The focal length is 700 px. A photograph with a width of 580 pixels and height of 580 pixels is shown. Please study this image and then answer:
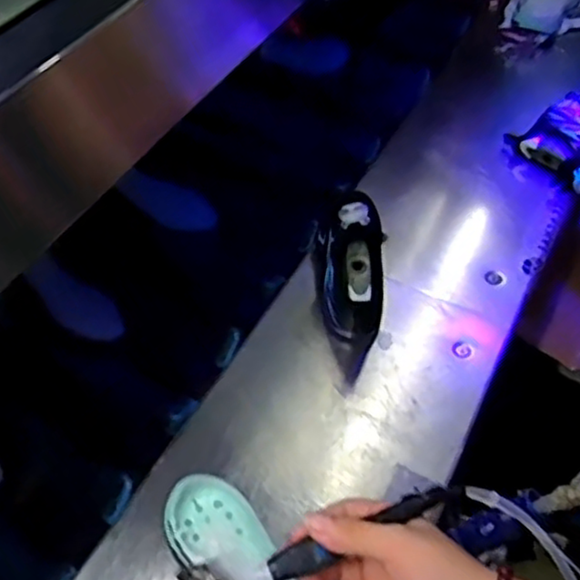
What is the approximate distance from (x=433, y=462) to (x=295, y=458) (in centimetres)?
12.7

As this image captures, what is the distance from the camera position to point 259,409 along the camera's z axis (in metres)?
0.688

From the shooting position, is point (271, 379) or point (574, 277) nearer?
point (271, 379)

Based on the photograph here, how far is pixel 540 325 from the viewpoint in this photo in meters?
0.861

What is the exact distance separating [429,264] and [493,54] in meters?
0.499

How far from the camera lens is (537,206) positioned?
0.874 meters

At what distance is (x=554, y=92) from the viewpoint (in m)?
1.031

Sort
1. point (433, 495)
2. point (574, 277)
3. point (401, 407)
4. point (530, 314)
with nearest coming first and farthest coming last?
point (433, 495) < point (401, 407) < point (530, 314) < point (574, 277)

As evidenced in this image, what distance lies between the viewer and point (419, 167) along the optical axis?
0.940m

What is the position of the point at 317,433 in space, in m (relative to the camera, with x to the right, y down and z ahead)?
(0.026, 0.135, 0.677)

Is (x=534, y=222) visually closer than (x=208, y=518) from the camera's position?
No

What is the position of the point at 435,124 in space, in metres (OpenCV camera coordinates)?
(0.217, -0.247, 1.020)

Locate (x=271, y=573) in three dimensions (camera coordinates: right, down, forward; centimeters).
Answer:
(-1.0, 16.5, 42.6)

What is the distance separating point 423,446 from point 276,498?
14.5cm

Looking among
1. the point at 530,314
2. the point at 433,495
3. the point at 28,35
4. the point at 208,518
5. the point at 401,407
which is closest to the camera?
the point at 28,35

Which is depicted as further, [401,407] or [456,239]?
[456,239]

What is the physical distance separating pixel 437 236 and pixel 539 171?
188mm

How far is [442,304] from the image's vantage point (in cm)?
77.5

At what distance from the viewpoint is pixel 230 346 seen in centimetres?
80.3

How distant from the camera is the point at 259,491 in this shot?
0.638 m

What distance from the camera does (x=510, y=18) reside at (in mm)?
1111

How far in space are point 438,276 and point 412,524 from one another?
40.6cm

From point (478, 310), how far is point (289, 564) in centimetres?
43.2
